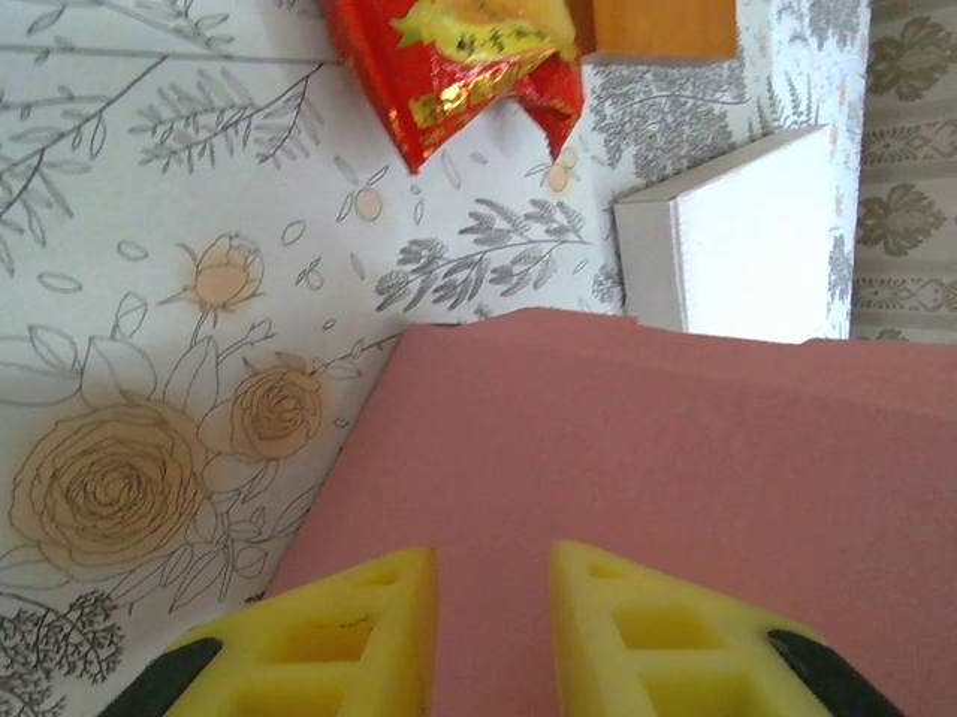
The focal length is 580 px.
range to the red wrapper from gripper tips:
4.7 inches.
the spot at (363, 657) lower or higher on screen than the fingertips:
Lower.
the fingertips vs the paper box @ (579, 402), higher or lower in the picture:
Lower.
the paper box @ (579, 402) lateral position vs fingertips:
Right by 0.8 inches.
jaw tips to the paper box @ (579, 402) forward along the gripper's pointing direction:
1.7 inches.
